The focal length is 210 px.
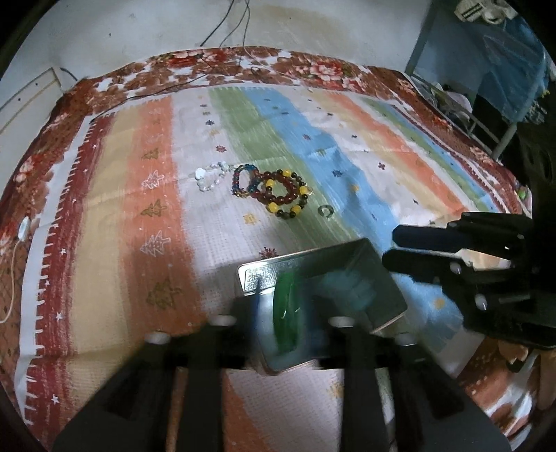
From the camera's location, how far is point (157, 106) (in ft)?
1.48

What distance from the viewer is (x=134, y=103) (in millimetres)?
454

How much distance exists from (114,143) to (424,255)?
0.56 metres

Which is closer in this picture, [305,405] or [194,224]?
[305,405]

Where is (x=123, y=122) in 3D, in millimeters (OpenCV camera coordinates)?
(-415, -281, 393)

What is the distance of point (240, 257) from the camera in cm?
25.0

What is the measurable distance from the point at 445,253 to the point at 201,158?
0.38m

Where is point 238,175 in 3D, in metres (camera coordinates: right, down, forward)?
(-0.071, -0.089, 0.336)

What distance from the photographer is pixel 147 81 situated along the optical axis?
0.53 meters

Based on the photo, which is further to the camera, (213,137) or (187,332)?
(213,137)

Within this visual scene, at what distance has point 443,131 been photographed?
78.5 centimetres

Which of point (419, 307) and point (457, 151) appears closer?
point (419, 307)

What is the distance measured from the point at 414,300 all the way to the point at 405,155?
44.3cm

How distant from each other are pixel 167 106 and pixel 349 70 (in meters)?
0.90

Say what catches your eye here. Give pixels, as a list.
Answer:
- green bangle [284, 313]
- metal tin [323, 296]

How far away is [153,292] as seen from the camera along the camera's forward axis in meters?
0.20

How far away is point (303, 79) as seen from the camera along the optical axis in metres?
0.76

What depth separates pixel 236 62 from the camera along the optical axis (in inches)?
27.89
